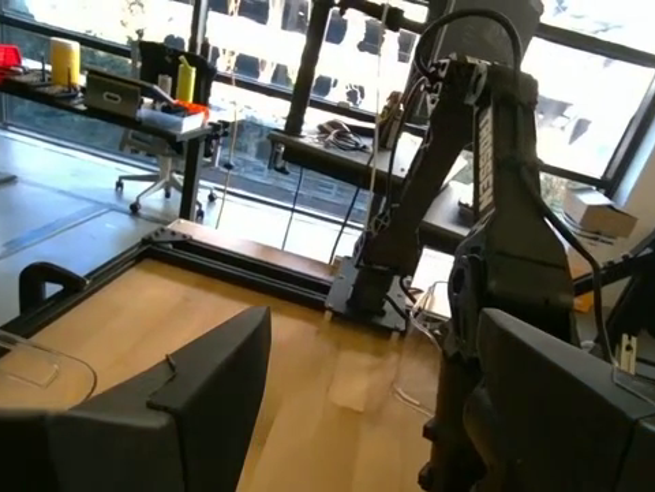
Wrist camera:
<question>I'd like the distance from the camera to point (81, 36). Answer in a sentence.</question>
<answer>The z-distance from the camera to point (81, 36) is 324 centimetres.</answer>
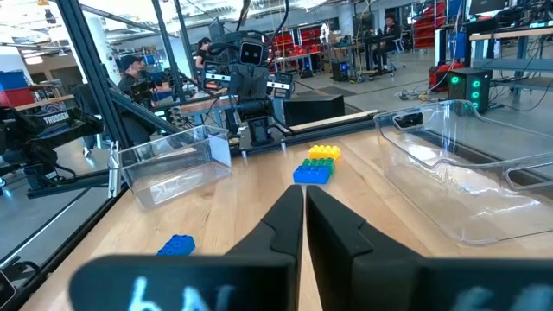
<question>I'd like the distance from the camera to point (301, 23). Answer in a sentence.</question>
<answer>The z-distance from the camera to point (301, 23) is 509 centimetres.</answer>
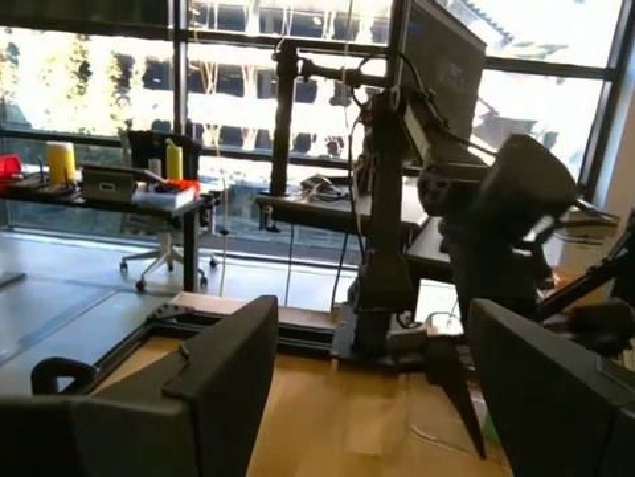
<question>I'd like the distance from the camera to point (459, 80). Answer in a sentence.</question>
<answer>The z-distance from the camera to point (459, 80) is 114 centimetres.</answer>
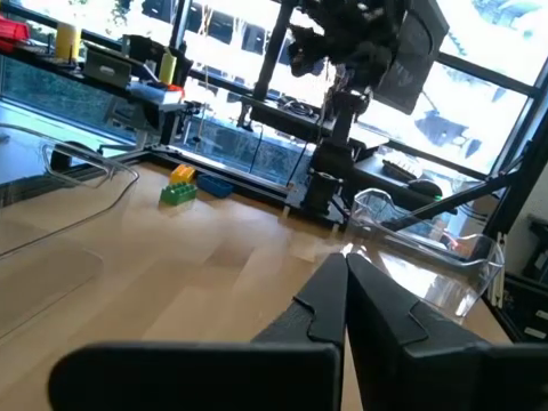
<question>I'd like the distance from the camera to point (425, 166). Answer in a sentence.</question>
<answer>The z-distance from the camera to point (425, 166) is 339 centimetres.</answer>
